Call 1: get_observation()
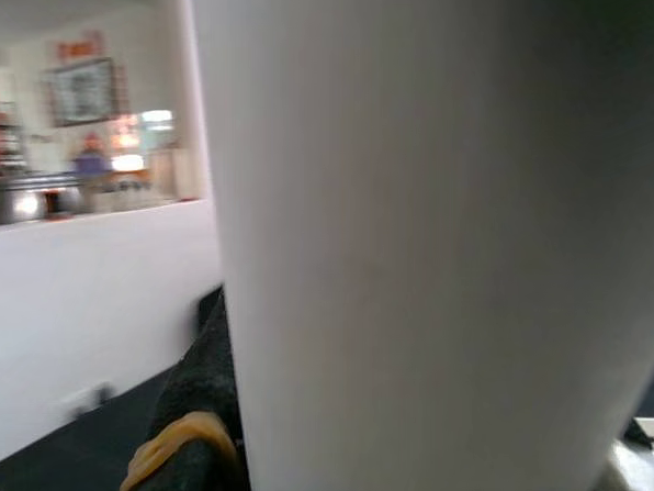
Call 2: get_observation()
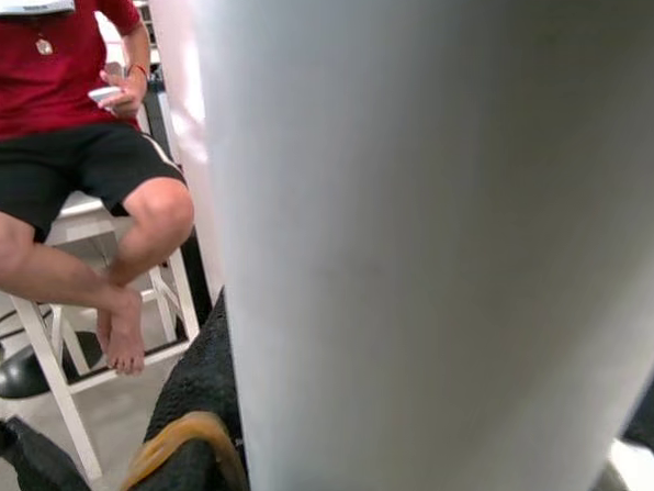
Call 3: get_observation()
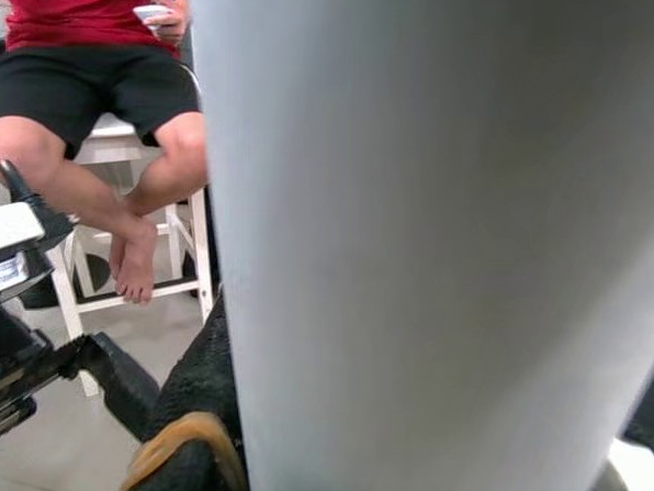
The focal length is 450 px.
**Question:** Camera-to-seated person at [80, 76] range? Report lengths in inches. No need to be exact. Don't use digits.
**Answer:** thirty-five inches

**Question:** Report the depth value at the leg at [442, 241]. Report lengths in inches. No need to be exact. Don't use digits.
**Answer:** two inches

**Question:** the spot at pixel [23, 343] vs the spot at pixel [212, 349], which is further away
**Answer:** the spot at pixel [23, 343]

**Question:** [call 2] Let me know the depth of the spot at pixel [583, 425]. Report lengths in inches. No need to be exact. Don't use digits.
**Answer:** two inches

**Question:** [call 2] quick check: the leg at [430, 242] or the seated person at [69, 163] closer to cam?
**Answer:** the leg

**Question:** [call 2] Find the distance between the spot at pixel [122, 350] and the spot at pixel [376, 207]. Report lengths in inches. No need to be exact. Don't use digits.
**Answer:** forty-five inches

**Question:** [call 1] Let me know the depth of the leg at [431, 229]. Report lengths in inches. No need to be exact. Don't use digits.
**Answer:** two inches

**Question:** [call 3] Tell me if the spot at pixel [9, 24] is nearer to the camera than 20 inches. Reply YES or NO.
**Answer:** NO

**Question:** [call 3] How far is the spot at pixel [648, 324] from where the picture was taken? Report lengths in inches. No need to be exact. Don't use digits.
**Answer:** two inches

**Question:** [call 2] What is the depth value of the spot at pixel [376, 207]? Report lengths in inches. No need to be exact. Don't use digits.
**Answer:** two inches

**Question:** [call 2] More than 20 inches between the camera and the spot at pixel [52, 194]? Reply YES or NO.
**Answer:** YES

